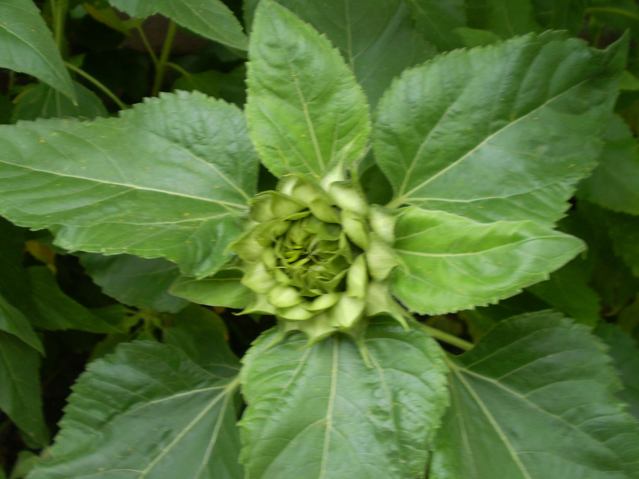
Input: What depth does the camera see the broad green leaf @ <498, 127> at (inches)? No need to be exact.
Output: 15 inches.
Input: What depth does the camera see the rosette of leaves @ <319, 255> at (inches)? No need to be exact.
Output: 13 inches.
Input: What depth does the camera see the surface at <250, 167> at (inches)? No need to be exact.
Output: 16 inches.
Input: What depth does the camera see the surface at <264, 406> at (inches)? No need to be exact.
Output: 13 inches.
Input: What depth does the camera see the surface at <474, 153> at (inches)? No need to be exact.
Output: 15 inches.
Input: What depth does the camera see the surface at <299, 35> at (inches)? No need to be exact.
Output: 14 inches.
